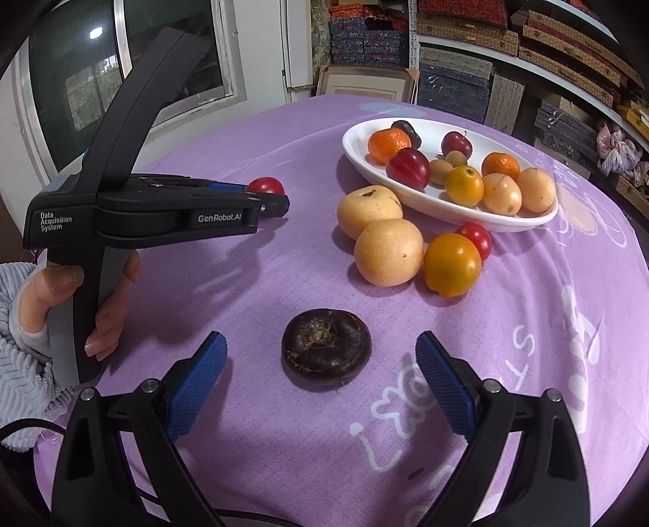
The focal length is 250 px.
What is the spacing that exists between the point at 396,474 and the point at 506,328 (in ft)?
0.375

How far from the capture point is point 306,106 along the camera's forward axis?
53.8cm

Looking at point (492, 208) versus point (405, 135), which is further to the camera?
point (405, 135)

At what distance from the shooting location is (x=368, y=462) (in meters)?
0.090

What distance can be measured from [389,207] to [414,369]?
4.03 inches

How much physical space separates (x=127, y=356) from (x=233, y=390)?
8.9 cm

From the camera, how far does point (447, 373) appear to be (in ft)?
0.258

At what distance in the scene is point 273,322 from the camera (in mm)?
147

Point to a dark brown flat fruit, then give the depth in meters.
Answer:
(326, 348), 0.111 meters

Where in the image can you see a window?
[101,81]

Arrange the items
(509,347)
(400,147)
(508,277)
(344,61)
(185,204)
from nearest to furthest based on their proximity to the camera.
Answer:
(185,204) → (509,347) → (508,277) → (400,147) → (344,61)

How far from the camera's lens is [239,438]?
0.330ft

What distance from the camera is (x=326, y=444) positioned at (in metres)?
0.099

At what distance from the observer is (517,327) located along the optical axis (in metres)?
0.127

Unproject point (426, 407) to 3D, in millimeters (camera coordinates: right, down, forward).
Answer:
(55, 73, 106)

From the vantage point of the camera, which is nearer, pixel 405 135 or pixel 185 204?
pixel 185 204

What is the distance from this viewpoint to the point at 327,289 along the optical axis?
16.2 cm

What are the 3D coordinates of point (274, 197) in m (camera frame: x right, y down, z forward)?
(-0.034, -0.051, 0.177)

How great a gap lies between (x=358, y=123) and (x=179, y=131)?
1.049 m
